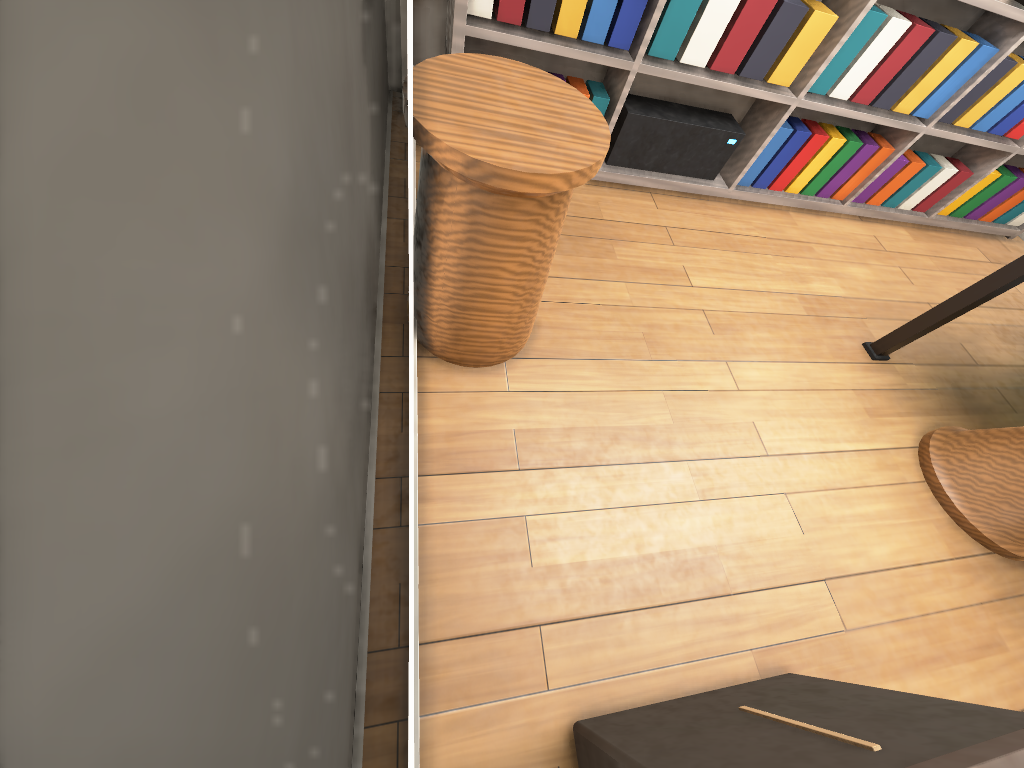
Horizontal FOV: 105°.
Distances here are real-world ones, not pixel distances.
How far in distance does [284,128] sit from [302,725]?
2.060 ft

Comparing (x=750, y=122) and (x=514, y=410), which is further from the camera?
(x=750, y=122)

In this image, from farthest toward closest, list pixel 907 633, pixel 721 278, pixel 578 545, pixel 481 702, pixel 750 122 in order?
1. pixel 750 122
2. pixel 721 278
3. pixel 907 633
4. pixel 578 545
5. pixel 481 702

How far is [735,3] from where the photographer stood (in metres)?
1.431

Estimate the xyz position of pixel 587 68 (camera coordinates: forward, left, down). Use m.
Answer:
(1.728, -0.333, -1.390)

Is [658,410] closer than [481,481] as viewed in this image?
No

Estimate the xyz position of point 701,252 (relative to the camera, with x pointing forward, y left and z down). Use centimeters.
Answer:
(187.8, -90.8, -63.0)

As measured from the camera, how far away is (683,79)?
1.603m

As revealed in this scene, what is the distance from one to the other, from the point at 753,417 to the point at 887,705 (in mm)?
876

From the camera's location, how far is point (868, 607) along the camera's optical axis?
1.169 meters

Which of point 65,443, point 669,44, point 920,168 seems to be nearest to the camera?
point 65,443

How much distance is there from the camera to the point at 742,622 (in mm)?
1070

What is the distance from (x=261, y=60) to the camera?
321mm

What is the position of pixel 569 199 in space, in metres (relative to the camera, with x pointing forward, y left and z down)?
(0.916, -0.134, -0.431)

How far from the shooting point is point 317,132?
0.508 metres

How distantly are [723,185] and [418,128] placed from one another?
1985 mm

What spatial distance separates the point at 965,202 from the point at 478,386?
11.015ft

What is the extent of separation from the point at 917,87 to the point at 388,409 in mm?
2689

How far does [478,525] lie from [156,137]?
99.5cm

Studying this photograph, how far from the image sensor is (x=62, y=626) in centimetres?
13.8

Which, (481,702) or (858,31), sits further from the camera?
(858,31)

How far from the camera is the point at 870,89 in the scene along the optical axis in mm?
1758

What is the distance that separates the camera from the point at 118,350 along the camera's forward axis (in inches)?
6.48
